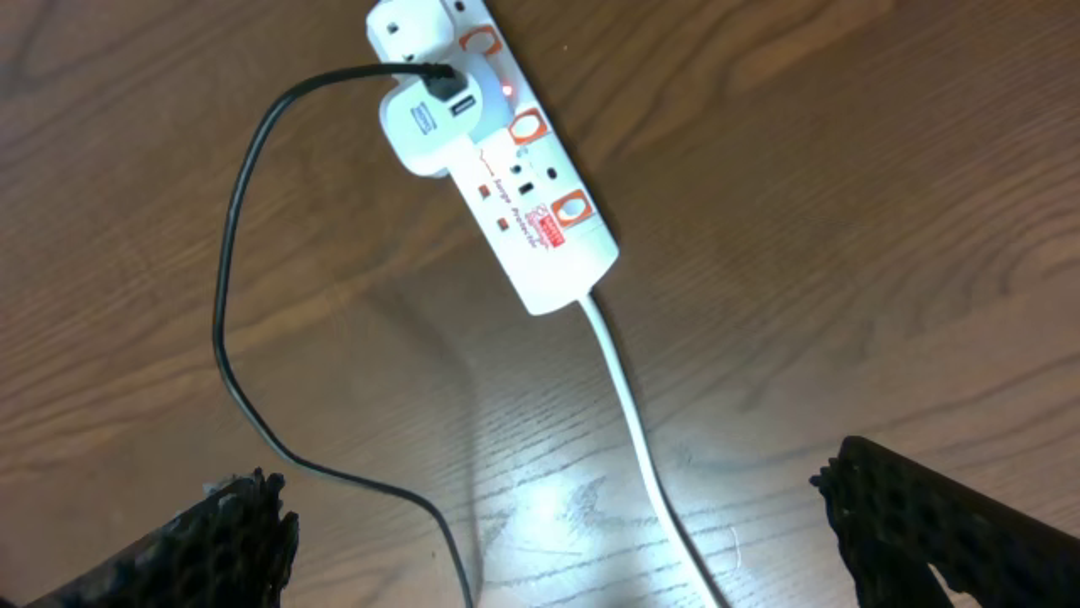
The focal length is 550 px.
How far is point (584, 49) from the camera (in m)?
0.328
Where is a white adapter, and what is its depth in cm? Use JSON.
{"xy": [469, 132], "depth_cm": 28.7}
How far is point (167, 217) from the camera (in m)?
0.374
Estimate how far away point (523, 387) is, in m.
0.362
